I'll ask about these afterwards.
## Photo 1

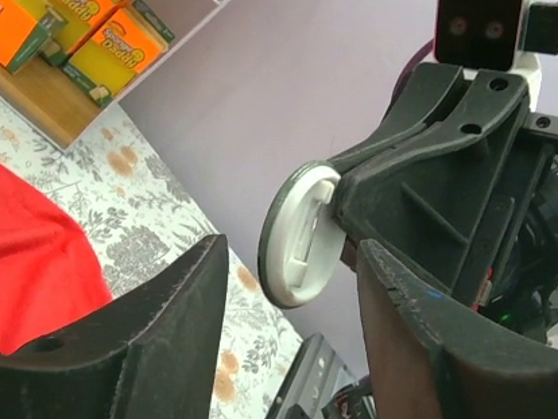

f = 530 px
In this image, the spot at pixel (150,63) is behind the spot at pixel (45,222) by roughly nineteen centimetres.
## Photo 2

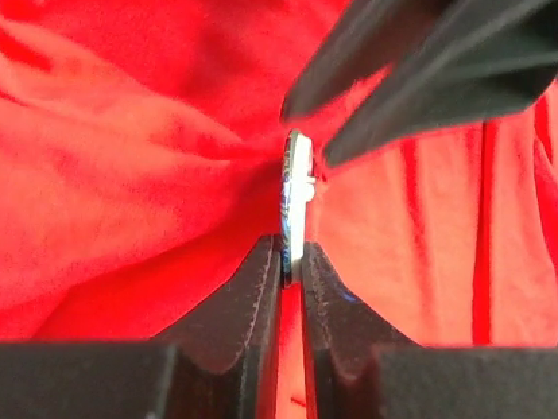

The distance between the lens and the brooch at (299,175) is thirteen centimetres.
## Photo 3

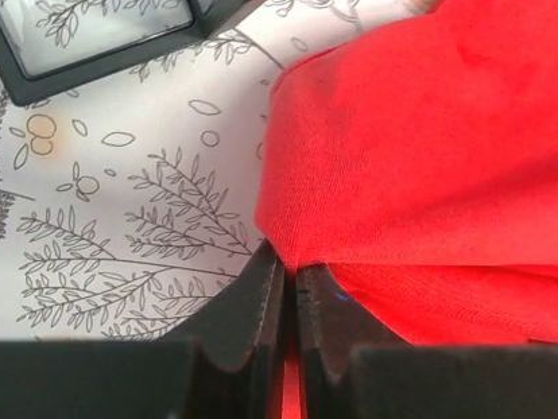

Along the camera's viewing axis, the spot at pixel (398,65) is nineteen centimetres out.
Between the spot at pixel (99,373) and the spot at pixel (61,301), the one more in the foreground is the spot at pixel (99,373).
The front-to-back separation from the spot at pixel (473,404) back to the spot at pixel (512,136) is eighteen centimetres.
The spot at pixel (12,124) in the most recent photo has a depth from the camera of seventeen centimetres.
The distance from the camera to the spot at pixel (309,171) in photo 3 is sixteen centimetres.
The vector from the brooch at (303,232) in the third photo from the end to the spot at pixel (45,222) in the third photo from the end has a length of forty-one centimetres.
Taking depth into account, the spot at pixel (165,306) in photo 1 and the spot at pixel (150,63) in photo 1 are sixty-four centimetres apart.
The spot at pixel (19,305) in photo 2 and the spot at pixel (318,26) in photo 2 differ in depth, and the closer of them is the spot at pixel (19,305) in photo 2.
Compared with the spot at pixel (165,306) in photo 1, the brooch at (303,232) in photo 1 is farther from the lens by five centimetres.
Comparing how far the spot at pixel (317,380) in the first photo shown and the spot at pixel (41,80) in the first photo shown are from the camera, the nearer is the spot at pixel (41,80) in the first photo shown.
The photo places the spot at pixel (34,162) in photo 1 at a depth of fifty-five centimetres.
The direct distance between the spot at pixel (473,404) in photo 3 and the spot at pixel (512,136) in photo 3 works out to twenty-one centimetres.
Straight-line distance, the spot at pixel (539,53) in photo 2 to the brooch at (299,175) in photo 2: eight centimetres.
